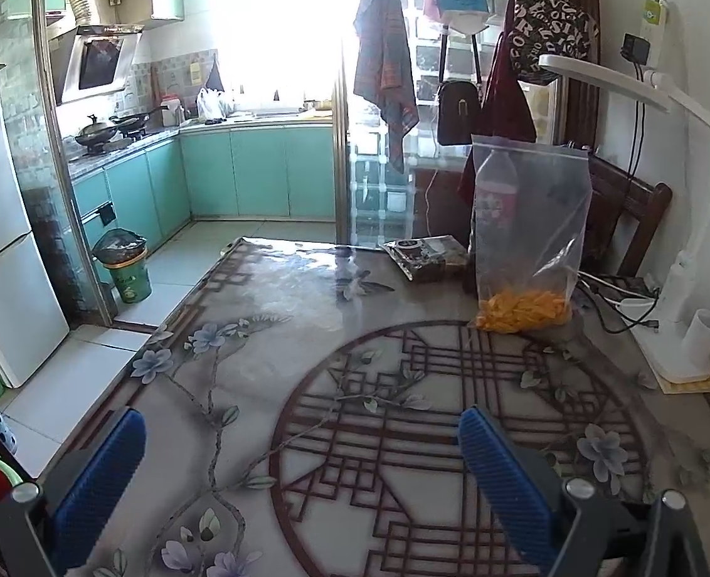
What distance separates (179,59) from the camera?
2.657 metres

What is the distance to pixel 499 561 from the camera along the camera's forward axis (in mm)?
255

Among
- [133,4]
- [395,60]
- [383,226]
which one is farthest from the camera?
[133,4]

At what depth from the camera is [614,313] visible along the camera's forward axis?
1.848ft

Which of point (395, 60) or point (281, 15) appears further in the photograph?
point (281, 15)

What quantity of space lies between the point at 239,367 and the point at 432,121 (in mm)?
911

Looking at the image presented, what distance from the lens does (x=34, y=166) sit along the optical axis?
1283 millimetres

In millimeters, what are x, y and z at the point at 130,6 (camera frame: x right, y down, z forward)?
(-1621, -2222, 2000)

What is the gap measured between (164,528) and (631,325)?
2.295 ft

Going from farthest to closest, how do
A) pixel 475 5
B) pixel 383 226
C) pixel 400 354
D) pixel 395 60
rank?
pixel 383 226 → pixel 395 60 → pixel 475 5 → pixel 400 354

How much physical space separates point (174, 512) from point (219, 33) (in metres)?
3.346

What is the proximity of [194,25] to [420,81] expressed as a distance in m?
2.669

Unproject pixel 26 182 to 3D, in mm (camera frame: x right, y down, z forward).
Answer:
(-1586, -547, 1329)

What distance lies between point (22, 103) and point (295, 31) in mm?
2056

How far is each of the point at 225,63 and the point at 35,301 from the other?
2.370 metres

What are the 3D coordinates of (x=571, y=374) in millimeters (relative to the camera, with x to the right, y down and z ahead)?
(296, 111, 453)

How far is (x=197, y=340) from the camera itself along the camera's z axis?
1.647 ft

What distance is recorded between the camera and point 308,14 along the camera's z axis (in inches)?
94.01

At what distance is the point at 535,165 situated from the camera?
483mm

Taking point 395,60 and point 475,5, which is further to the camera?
point 395,60

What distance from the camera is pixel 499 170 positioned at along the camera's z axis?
0.482 meters

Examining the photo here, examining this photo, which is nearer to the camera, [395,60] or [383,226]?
[395,60]

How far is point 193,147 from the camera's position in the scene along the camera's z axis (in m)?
2.557
